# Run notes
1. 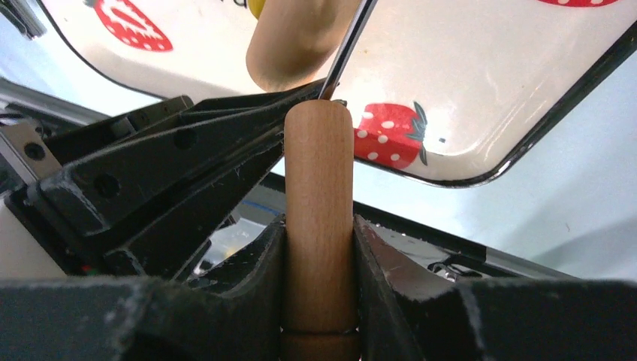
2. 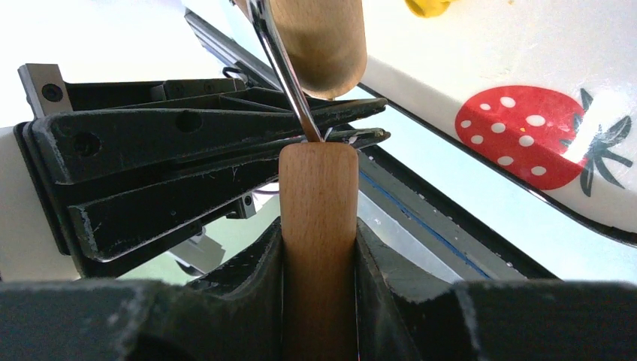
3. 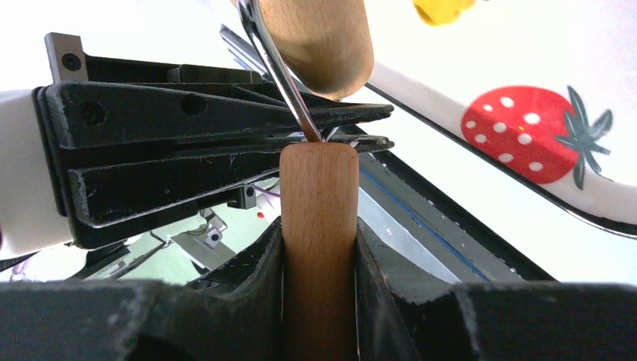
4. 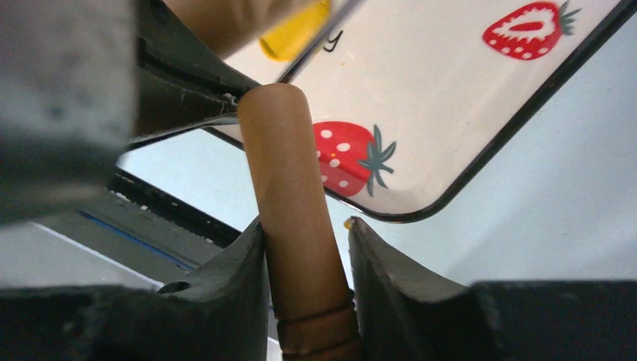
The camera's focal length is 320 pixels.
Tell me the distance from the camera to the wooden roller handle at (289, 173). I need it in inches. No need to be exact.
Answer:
5
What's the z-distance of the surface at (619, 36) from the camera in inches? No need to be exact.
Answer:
7
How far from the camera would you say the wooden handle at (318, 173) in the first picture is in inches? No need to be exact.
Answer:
5
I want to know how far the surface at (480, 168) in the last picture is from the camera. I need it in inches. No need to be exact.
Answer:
9
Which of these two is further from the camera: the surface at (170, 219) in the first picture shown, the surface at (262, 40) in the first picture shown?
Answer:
surface at (262, 40) in the first picture shown
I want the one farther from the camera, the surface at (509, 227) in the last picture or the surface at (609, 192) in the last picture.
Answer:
surface at (509, 227) in the last picture
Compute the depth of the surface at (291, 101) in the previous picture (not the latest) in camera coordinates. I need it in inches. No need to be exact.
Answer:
4
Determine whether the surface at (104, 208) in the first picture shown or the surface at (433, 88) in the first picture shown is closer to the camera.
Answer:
surface at (104, 208) in the first picture shown
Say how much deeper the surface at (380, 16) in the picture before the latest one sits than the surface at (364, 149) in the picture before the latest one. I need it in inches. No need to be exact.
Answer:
4
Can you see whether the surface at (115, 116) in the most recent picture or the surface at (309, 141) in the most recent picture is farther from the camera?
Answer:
surface at (309, 141) in the most recent picture
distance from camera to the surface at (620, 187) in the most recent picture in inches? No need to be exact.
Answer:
9
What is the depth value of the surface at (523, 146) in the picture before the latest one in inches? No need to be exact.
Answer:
8
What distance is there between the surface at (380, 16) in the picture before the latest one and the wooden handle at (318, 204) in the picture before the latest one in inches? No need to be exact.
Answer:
8
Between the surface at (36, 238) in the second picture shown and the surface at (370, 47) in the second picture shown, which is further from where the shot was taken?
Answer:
surface at (370, 47) in the second picture shown
